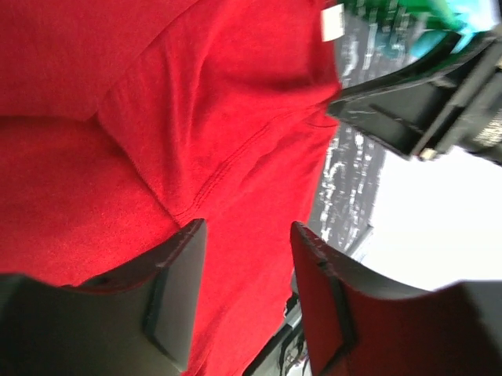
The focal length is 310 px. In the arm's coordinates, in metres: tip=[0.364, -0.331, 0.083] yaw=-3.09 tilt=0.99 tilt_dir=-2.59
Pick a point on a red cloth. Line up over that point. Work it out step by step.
Red cloth: at (185, 106)
Going straight down, the gripper lands at: (166, 195)
Offset right in the picture ≈ 0.019 m
Offset up in the picture ≈ 0.050 m
Picture right, in the arm's axes = (cos(yaw), sin(yaw)) = (cos(-3.09), sin(-3.09)) = (-0.999, -0.052)
Picture up, in the arm's axes = (-sin(yaw), cos(yaw)) = (0.052, -0.999)
Move = offset right * picture right + offset up * picture up = 0.019 * (-0.999, -0.052) + 0.050 * (0.052, -0.999) = (-0.016, -0.051) m
New position = tip + move = (0.364, -0.331) + (-0.016, -0.051) = (0.348, -0.382) m
Length of the move = sqrt((-0.016)^2 + (-0.051)^2) = 0.053 m
Lined up to begin with (within 0.02 m)? 0.053 >= 0.02, so no
